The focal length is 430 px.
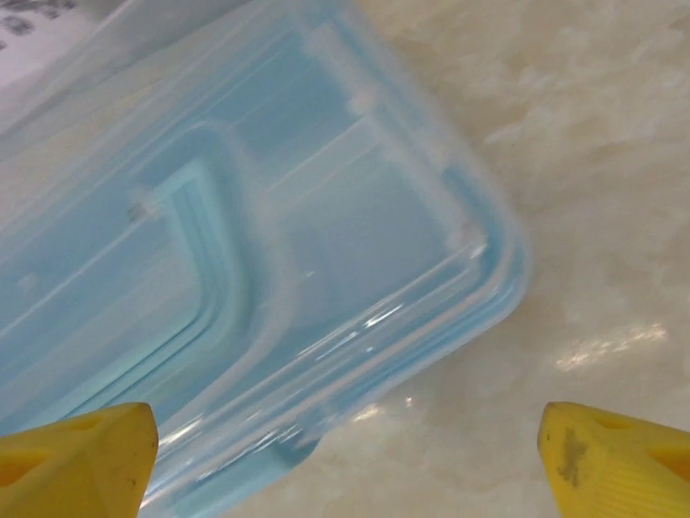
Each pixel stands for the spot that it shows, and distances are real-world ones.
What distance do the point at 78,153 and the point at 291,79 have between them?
0.550 ft

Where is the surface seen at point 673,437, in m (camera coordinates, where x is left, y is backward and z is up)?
(-0.056, -0.072, -0.030)

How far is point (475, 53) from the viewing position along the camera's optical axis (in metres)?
0.230

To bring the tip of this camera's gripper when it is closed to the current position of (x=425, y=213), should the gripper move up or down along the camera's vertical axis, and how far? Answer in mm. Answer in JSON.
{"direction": "up", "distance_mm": 62}

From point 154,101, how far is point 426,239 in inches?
8.22

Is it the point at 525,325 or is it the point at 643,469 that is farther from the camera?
the point at 525,325

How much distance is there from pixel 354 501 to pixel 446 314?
107 mm

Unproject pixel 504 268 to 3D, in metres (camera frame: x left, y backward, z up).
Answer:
(-0.079, -0.210, -0.002)

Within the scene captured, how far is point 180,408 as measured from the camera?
0.242 m

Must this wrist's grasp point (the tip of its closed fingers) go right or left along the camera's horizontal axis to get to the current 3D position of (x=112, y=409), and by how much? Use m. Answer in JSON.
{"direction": "left", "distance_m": 0.047}

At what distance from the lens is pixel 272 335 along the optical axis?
23.7cm

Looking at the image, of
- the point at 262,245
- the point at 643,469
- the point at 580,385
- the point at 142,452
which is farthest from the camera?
the point at 262,245

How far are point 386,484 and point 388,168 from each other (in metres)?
0.165

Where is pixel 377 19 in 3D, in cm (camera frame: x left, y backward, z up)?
(-1.9, -24.9, 14.4)

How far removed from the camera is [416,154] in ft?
0.760

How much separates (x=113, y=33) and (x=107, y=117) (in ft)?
0.187

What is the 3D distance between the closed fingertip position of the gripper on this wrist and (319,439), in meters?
0.138

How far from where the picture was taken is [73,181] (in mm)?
298

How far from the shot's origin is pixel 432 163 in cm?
22.9

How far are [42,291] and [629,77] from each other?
0.376 meters

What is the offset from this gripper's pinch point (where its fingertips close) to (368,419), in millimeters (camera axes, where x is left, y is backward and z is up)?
(-11, -127, -46)

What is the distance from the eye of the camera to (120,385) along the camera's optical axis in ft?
0.853

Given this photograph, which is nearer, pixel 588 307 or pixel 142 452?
pixel 142 452

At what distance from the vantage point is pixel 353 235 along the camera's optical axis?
233 mm

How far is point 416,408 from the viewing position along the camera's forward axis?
0.215m

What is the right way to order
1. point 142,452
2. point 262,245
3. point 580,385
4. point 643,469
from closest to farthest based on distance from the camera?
point 643,469, point 142,452, point 580,385, point 262,245

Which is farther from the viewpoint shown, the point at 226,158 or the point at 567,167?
the point at 226,158
